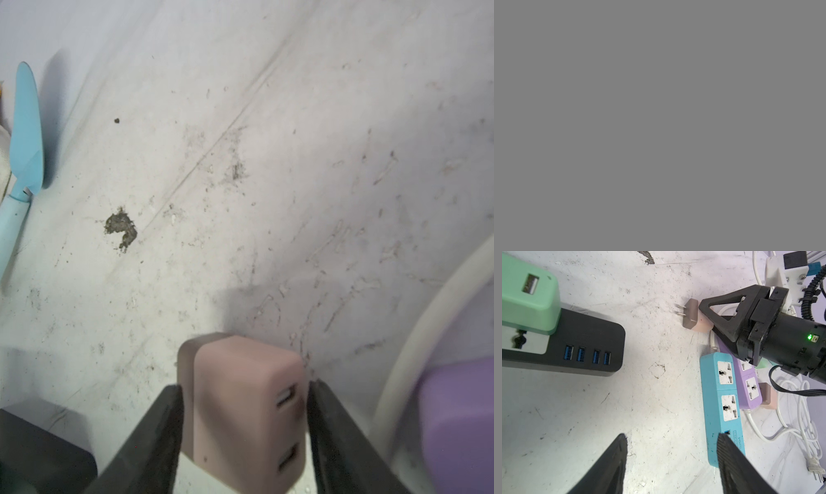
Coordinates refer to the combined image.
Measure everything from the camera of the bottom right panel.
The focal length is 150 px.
camera to the mint-green charger at pixel <507, 285> distance pls
Answer in millimeters.
Answer: 83 mm.
To center the black strip at pixel <555, 349> on the gripper's axis, what sideways and vertical motion is required, in millimeters?
Answer: Left 98 mm, then up 36 mm.
Give the horizontal offset in the image from the fingertips to the mint-green charger at pixel <507, 285>. Answer in millimeters.
Answer: Left 90 mm.
Please tell me the depth of the purple socket strip at pixel <751, 386> as seen from the camera. Answer in millimeters.
Answer: 279 mm.
How far does the hand have to reach forward to get level with the black strip at pixel <555, 349>, in millimeters?
Answer: 55 mm.
Up or down from the gripper's aim in the wrist cam: how far to the mint-green charger at pixel <507, 285>, in millimeters?
Answer: Up 82 mm.
